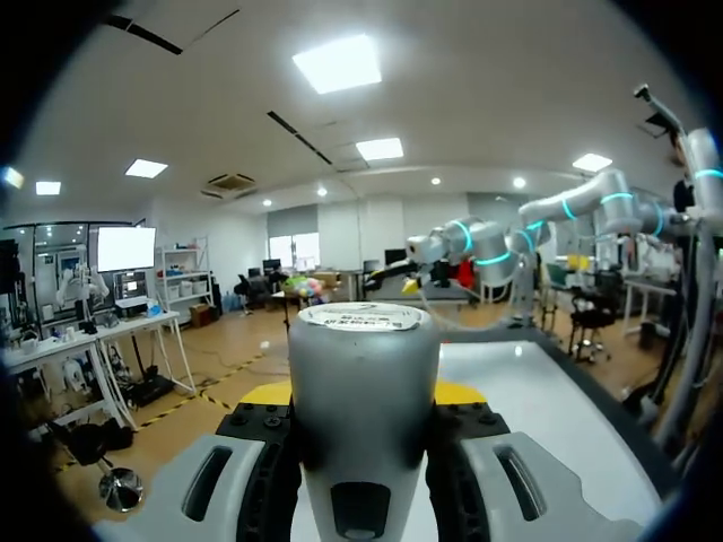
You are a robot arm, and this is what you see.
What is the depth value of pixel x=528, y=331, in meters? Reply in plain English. The estimated depth of pixel x=528, y=331 from the camera is 0.752 m.
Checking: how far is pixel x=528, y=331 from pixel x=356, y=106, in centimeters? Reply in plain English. Measured in 3D, the distance from pixel x=528, y=331 to pixel x=356, y=106 is 244.2 cm.
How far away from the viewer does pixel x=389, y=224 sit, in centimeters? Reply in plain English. In camera coordinates, pixel x=389, y=224 has a depth of 481.2 cm.
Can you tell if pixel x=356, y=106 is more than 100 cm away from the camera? yes
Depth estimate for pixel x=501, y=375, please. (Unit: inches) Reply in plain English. From the lens, pixel x=501, y=375 is about 19.3 in away.
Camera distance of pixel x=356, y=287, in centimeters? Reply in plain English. Pixel x=356, y=287 is at a depth of 488.9 cm.
